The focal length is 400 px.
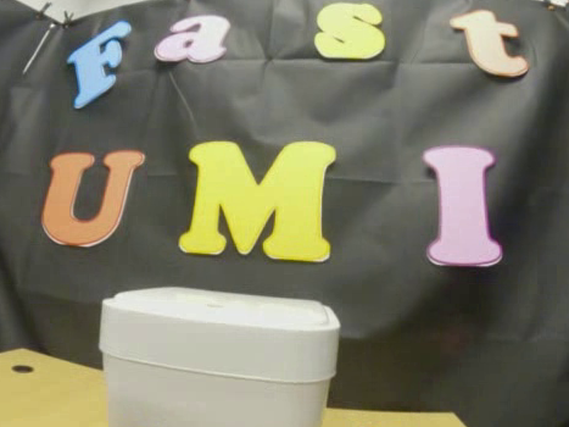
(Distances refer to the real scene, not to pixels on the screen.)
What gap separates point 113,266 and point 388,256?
64.9 centimetres

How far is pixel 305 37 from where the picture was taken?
0.984 m

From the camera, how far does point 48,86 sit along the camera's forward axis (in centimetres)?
108.1

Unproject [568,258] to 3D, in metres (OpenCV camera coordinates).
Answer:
(0.640, 0.084, 0.697)

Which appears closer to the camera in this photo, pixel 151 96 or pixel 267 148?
pixel 267 148

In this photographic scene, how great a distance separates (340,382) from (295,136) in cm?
64.5

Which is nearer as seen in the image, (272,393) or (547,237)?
(272,393)

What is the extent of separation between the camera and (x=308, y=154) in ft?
2.931

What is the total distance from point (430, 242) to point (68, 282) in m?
0.888

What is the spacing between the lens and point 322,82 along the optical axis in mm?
944

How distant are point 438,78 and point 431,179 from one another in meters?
0.321

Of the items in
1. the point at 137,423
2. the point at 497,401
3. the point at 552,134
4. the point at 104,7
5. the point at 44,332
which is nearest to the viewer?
the point at 137,423

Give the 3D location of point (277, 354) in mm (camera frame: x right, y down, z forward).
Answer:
(-5, 115, 265)

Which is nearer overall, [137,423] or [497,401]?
[137,423]

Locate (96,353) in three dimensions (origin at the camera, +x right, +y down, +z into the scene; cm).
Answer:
(-47.7, 38.7, 84.2)

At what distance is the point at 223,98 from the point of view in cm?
96.3

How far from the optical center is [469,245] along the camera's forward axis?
75.0cm

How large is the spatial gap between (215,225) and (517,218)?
26.91 inches

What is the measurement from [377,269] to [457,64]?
64.1 centimetres

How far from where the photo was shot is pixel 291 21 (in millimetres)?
1004

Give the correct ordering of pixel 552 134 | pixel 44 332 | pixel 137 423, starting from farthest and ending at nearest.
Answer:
pixel 44 332 > pixel 552 134 > pixel 137 423

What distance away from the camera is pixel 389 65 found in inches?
36.54

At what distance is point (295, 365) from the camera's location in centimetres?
26.4
